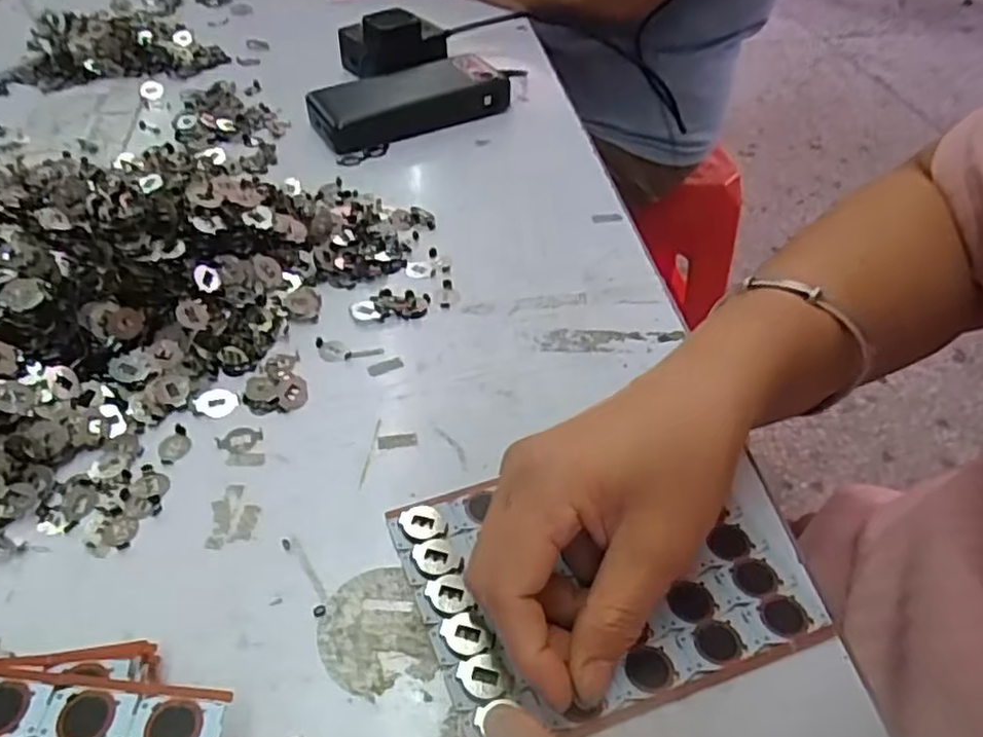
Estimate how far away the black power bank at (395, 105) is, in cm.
56.2
